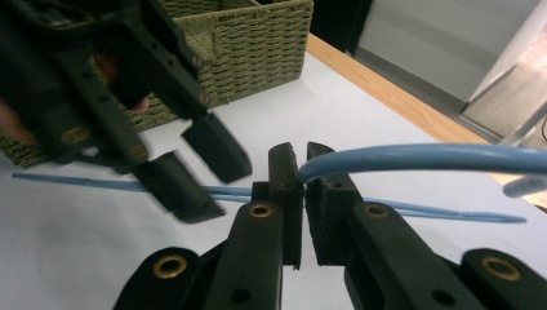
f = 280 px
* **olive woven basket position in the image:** (x=258, y=44)
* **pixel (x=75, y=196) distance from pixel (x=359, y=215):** 294 mm
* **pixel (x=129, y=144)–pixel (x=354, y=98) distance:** 374 mm
